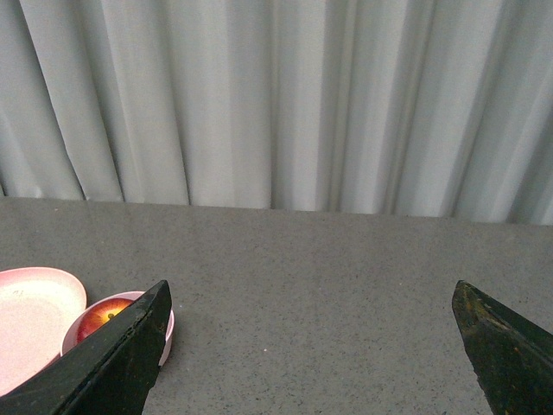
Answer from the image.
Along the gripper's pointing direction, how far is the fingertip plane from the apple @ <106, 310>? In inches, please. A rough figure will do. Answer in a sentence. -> The forward distance from the fingertips along the gripper's axis to the apple @ <106, 310> is 8 inches.
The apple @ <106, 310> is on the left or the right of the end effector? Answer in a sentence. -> Relative to the end effector, the apple @ <106, 310> falls on the left.
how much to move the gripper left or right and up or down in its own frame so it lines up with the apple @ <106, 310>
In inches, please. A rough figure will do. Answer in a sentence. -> To line the gripper up with the apple @ <106, 310> in its own frame, it should move 8 inches to the left and 9 inches down.
